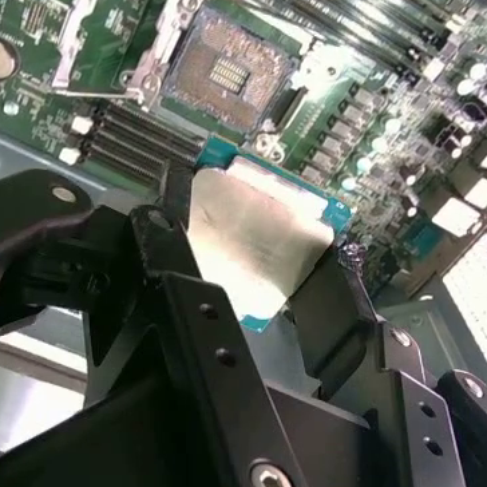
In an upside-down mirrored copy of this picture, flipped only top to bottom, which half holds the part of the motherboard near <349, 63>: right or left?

Right.

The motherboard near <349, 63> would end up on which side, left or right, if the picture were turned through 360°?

Right.

